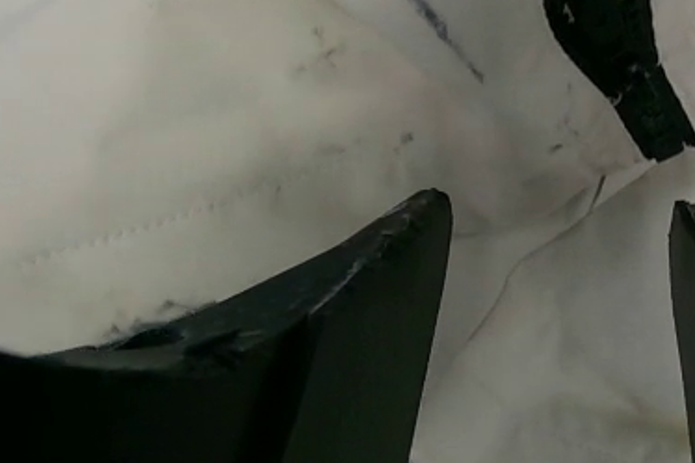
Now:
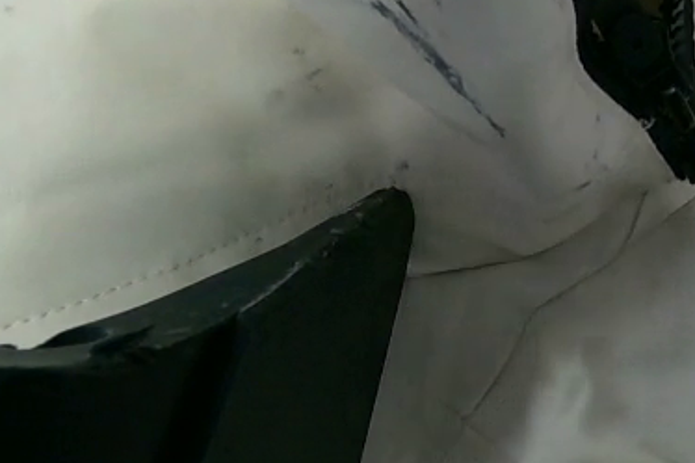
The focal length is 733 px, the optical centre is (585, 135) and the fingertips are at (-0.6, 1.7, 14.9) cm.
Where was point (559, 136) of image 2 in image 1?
[533, 95]
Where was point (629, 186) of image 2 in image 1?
[596, 154]
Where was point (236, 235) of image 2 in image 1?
[261, 184]
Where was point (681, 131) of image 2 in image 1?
[644, 108]
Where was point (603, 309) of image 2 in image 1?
[572, 262]
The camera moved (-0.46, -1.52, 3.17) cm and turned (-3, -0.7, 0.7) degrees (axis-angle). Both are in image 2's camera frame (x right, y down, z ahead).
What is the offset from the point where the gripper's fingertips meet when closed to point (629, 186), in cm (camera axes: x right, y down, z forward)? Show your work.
In image 1: (596, 154)
Lens distortion: small
With the camera's turn undone = (596, 154) rotated by (3, 0.7, -0.7) degrees = (605, 115)
Disparity in y = 115 - 186 = -71 px
Pixels from centre = 115 - 135 = -20 px
Depth = (focal length * move down - pixels from centre * move ahead) / disparity = (733 * (-1.52) - (-20) * 3.17) / (-71) = (-1114.16 - (-63.4)) / (-71) = -1050.76 / (-71) = 14.8 cm
Right of the camera = (x - centre x) * depth / focal length = (629 - 585) * 14.8 / 733 = 0.9 cm
Down from the camera = (y - centre y) * depth / focal length = (186 - 135) * 14.8 / 733 = 1.0 cm
From the fingertips = (right, down, depth) - fingertips = (0.9, 1.0, 14.8) - (-0.6, 1.7, 14.9) = (1.5, -0.7, -0.1) cm
Between the fingers? yes
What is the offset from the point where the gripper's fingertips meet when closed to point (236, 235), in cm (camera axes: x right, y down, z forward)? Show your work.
In image 1: (261, 184)
Lens distortion: small
With the camera's turn undone = (261, 184) rotated by (3, 0.7, -0.7) degrees = (273, 149)
Disparity in y = 149 - 235 = -86 px
Pixels from centre = 149 - 135 = 14 px
Depth = (focal length * move down - pixels from centre * move ahead) / disparity = (733 * (-1.52) - 14 * 3.17) / (-86) = (-1114.16 - 44.38) / (-86) = -1158.54 / (-86) = 13.5 cm
Right of the camera = (x - centre x) * depth / focal length = (236 - 585) * 13.5 / 733 = -6.4 cm
Down from the camera = (y - centre y) * depth / focal length = (235 - 135) * 13.5 / 733 = 1.8 cm
From the fingertips = (right, down, depth) - fingertips = (-6.4, 1.8, 13.5) - (-0.6, 1.7, 14.9) = (-5.8, 0.1, -1.4) cm
Between the fingers? no
